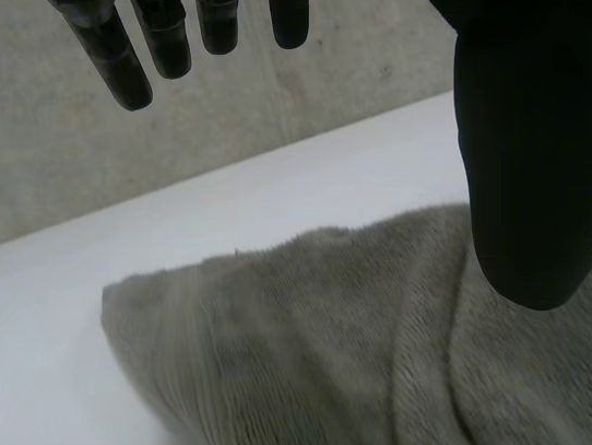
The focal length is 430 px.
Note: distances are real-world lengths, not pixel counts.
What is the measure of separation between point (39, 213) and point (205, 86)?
330 millimetres

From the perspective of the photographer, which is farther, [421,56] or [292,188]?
[421,56]

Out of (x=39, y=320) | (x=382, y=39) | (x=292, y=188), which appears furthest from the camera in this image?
(x=382, y=39)

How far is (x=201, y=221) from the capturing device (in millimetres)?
601

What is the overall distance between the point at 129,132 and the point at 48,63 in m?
0.142

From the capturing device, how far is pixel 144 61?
0.648m

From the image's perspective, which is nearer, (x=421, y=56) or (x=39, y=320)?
(x=39, y=320)

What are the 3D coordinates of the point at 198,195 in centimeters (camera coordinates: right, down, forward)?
(-15.1, -4.3, 66.8)

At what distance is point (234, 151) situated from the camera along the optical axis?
2.431ft

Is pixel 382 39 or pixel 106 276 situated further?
pixel 382 39

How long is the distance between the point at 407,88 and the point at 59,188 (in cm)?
63.0

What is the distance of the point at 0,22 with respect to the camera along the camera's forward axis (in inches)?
22.93

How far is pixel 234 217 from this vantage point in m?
0.588

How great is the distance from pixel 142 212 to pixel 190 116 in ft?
0.574

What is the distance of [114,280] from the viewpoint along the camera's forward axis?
1.719 ft

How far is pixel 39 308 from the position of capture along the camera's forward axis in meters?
0.496

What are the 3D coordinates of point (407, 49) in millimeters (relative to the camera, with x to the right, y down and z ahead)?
(206, -318, 774)

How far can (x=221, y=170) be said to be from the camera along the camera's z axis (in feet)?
2.401

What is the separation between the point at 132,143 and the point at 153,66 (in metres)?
0.126

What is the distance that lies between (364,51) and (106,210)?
1.688ft

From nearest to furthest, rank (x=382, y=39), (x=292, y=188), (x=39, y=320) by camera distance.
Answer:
(x=39, y=320) < (x=292, y=188) < (x=382, y=39)

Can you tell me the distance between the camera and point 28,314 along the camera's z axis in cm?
48.8

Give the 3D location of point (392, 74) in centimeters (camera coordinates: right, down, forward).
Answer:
(17.9, -27.3, 78.1)
